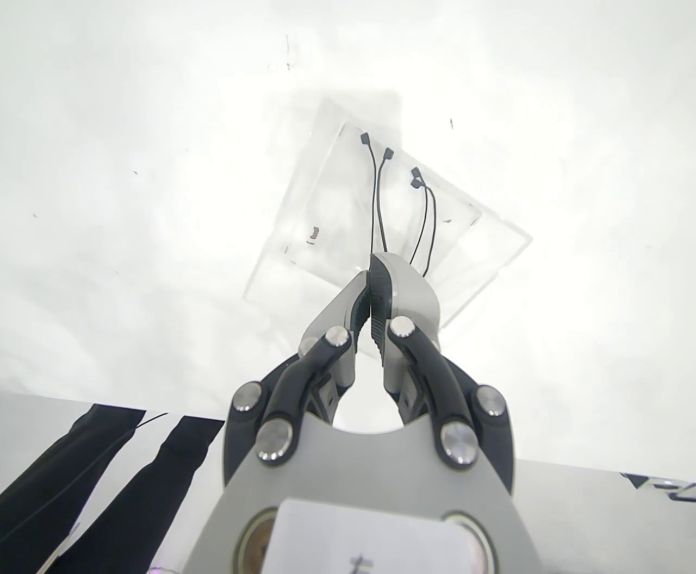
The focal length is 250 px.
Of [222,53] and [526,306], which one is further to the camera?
[526,306]

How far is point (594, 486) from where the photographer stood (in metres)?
1.306

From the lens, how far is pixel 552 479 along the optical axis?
1.325 metres

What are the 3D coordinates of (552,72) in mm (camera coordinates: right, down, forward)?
(78, -83, 103)

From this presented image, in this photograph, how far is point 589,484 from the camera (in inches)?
51.46

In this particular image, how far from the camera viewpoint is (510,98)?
10.7cm

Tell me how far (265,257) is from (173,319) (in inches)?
3.76

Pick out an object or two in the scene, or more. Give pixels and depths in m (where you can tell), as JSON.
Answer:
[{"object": "clear plastic tray", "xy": [327, 233]}, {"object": "desk", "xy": [110, 163], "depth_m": 0.129}]

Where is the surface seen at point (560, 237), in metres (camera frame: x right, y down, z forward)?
(0.108, -0.018, 0.136)

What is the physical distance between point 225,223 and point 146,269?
2.76 inches

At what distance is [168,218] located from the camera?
0.142 meters

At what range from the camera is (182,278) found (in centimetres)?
16.2

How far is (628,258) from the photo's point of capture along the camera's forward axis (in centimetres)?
14.0

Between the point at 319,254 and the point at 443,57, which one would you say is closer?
the point at 443,57

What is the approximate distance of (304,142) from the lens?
0.393ft

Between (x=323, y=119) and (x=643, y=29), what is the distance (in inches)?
5.29

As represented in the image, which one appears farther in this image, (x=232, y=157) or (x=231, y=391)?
(x=231, y=391)

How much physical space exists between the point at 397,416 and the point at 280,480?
19.9cm
